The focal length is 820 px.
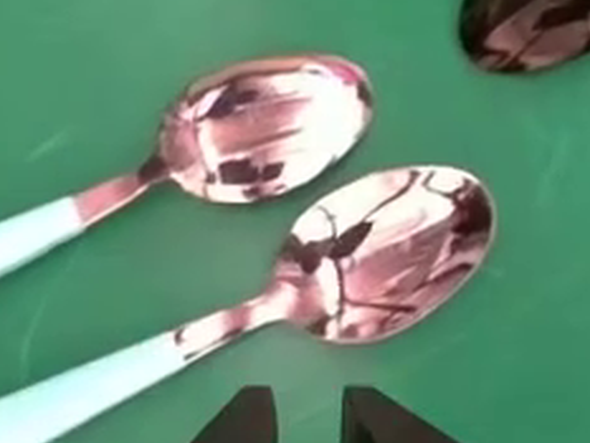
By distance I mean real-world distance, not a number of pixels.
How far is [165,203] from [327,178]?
45 mm

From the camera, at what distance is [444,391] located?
0.675 ft

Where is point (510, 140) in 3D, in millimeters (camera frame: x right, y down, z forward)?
(54, -20, 215)

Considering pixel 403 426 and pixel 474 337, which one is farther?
pixel 474 337

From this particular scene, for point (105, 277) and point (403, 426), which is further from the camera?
point (105, 277)

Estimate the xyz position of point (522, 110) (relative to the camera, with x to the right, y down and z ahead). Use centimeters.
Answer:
(5.7, -2.8, 21.6)

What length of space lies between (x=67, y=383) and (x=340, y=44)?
11.5cm

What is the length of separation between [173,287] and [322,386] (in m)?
0.048

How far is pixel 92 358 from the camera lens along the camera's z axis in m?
0.220

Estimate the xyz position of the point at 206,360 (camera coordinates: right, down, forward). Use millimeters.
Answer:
(-24, 37, 216)

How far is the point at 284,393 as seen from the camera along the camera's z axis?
0.211m

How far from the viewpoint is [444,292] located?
19.7 centimetres

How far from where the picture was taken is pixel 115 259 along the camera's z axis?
8.82 inches

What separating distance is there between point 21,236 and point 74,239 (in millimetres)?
15

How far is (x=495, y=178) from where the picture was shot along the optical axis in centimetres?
21.4

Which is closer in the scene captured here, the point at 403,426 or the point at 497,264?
the point at 403,426

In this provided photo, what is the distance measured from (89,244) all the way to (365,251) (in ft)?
0.257

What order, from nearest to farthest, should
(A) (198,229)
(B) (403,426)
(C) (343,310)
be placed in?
1. (B) (403,426)
2. (C) (343,310)
3. (A) (198,229)

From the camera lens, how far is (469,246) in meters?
0.195

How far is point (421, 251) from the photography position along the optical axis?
0.196 m

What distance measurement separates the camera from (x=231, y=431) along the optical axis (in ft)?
0.286

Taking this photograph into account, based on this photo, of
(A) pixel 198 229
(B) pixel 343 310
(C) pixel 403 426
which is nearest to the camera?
(C) pixel 403 426

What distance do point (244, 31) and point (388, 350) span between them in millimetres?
95
